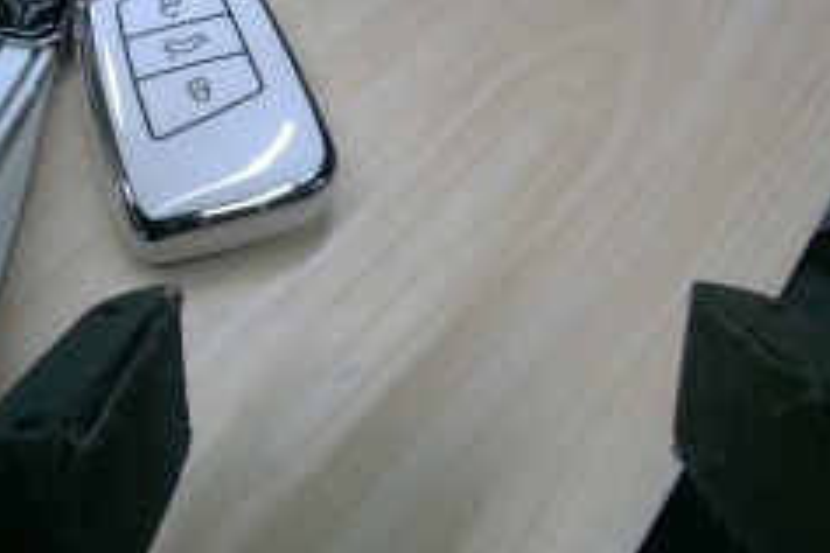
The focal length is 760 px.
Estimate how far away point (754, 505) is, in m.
0.08
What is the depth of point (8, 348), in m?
0.13
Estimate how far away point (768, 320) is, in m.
0.09
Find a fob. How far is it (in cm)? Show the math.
Position in the image: (218, 148)
Endpoints: (100, 132), (296, 66)
Span in pixels = √((296 − 100)² + (132 − 66)²) = 207 px
Physical span ≈ 3.8 cm
Distance from the camera = focal length × physical span / span in pixels = 760 × 3.8 / 207 = 14.0 cm
